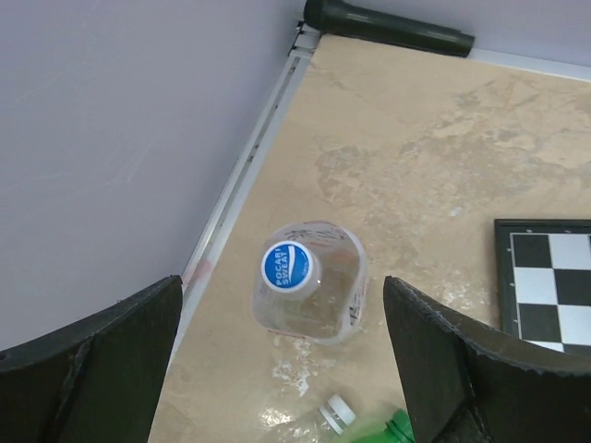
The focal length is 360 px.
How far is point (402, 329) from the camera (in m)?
0.121
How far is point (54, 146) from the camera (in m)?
0.269
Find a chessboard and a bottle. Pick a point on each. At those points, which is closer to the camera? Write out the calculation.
Chessboard: at (542, 254), depth ≈ 36.0 cm
Bottle: at (308, 295), depth ≈ 20.8 cm
Compare the depths: 20.8 < 36.0
Closer: bottle
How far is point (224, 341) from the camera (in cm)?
41.8
